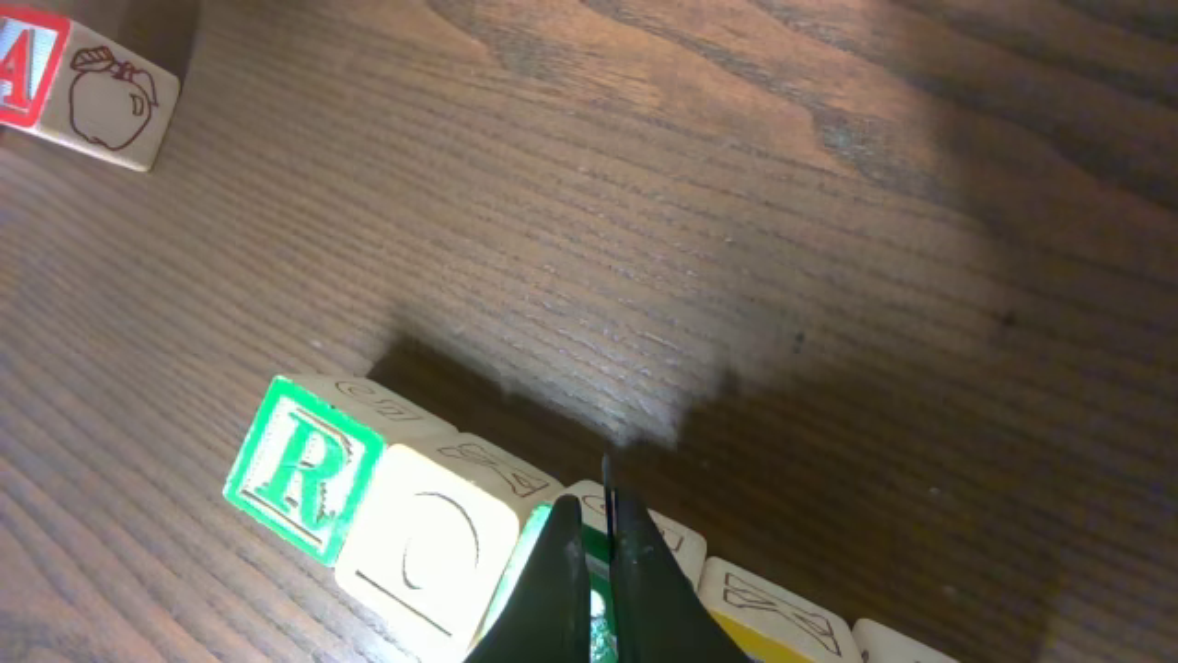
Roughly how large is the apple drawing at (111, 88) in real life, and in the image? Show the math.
Real span ≈ 2.3 cm
Endpoints: (83, 136), (127, 63)
Span in pixels = √((127 - 83)² + (136 - 63)²) = 85 px
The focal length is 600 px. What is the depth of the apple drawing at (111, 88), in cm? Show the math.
Distance from the camera = focal length · real span / span in pixels = 600 · 2.3 / 85 = 16.2 cm
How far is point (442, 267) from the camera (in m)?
0.147
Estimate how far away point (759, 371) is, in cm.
12.5
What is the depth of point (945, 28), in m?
0.122
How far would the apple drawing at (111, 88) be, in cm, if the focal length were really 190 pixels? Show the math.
Distance from the camera = focal length · real span / span in pixels = 190 · 2.3 / 85 = 5.1 cm
